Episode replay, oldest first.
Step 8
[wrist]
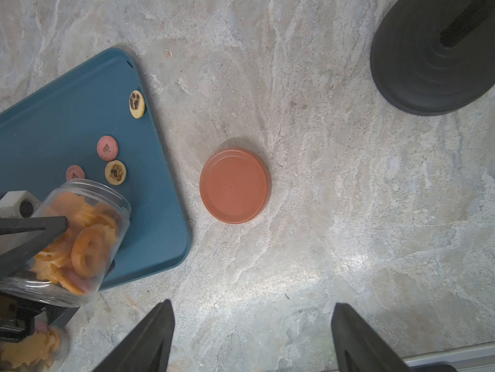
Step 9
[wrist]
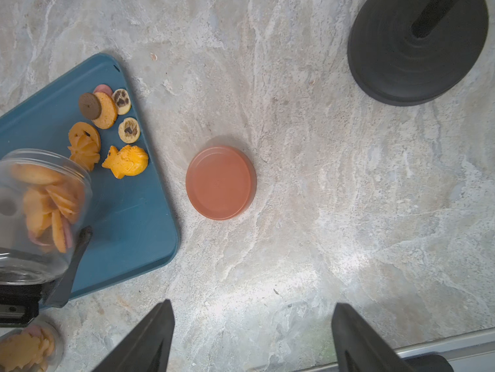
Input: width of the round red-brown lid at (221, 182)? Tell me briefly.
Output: roughly 0.086 metres
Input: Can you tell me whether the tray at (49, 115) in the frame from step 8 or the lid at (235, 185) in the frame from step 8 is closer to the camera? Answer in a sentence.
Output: The lid is closest.
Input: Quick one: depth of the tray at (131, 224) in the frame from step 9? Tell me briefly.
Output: 0.300 metres.
